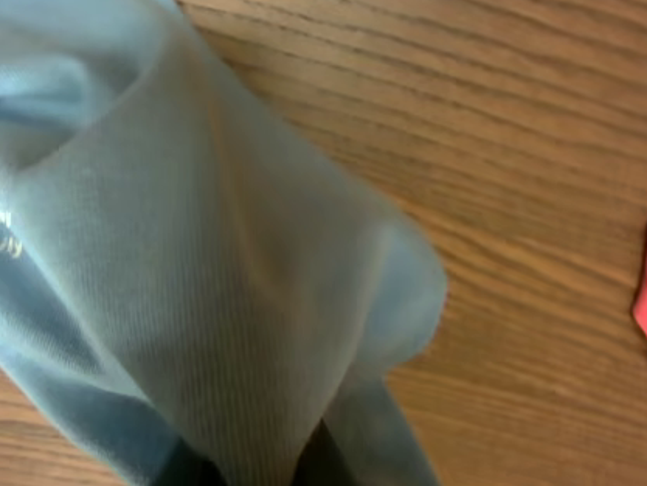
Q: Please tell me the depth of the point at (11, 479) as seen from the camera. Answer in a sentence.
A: From the lens, the point at (11, 479) is about 25.9 cm away.
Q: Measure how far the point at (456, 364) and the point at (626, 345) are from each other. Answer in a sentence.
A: The segment joining the point at (456, 364) and the point at (626, 345) has a length of 8.8 cm.
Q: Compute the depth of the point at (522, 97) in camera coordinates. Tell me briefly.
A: The point at (522, 97) is at a depth of 23.0 cm.
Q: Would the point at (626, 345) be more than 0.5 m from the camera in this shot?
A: no
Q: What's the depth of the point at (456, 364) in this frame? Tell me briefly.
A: The depth of the point at (456, 364) is 27.2 cm.
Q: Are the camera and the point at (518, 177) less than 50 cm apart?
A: yes
